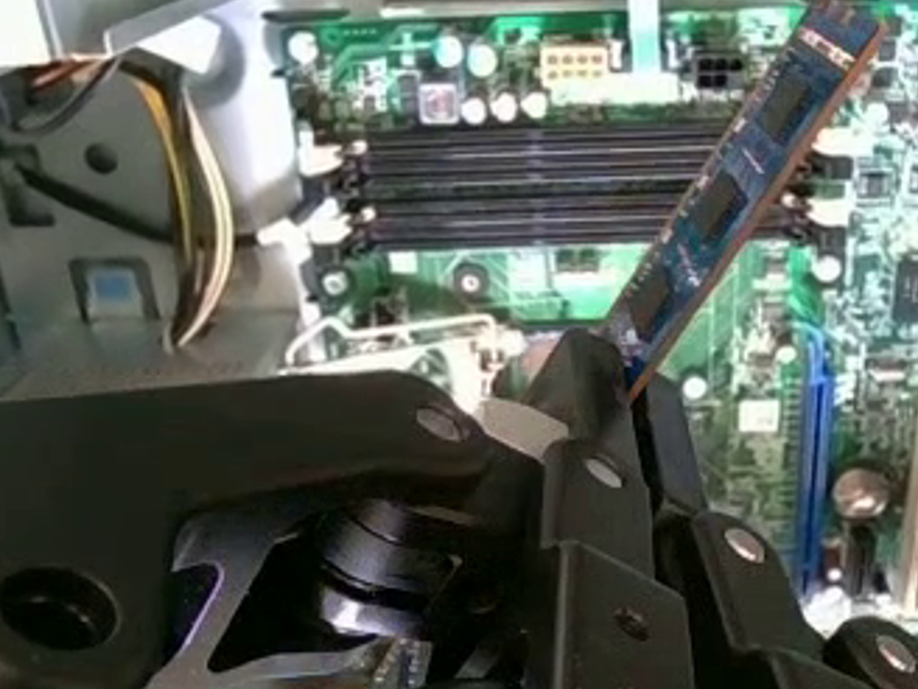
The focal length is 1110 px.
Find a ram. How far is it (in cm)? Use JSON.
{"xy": [748, 177], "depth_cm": 13.8}
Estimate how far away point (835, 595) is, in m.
0.410
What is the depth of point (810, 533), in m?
0.397
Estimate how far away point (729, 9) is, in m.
0.318
